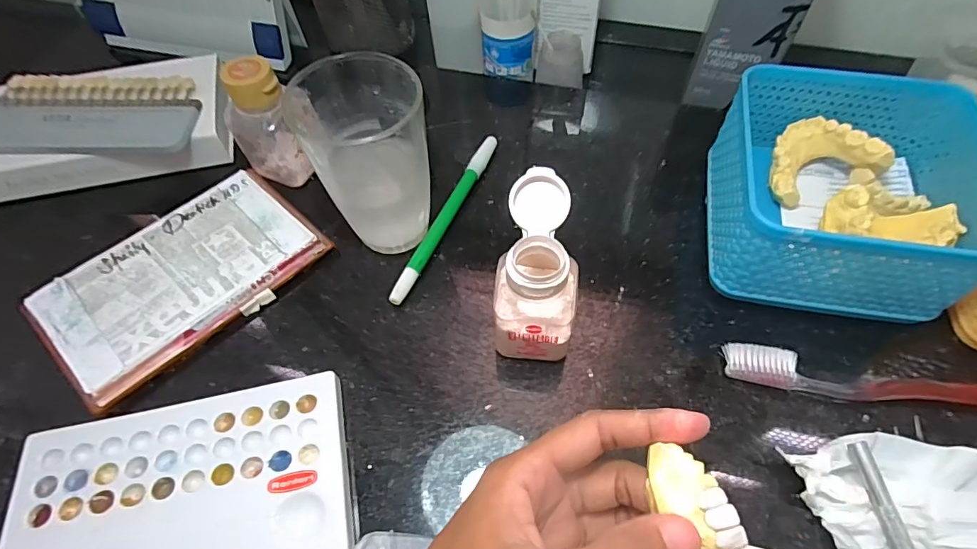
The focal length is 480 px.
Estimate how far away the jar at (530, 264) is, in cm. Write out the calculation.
Edges: (550, 168), (528, 359)
True span across the view ≈ 10.0 cm
Span in the image = √((550 − 528)² + (359 − 168)²) = 192 px
Depth = focal length × true span ÷ span in the image = 480 × 10.0 ÷ 192 = 25.0 cm
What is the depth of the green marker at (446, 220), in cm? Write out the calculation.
Edges: (495, 136), (392, 303)
True span across the view ≈ 12.8 cm
Span in the image = √((495 − 392)² + (303 − 136)²) = 196 px
Depth = focal length × true span ÷ span in the image = 480 × 12.8 ÷ 196 = 31.3 cm
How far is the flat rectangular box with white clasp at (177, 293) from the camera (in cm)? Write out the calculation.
Edges: (56, 362), (291, 205)
True span across the view ≈ 16.7 cm
Span in the image = √((291 − 56)² + (362 − 205)²) = 283 px
Depth = focal length × true span ÷ span in the image = 480 × 16.7 ÷ 283 = 28.3 cm
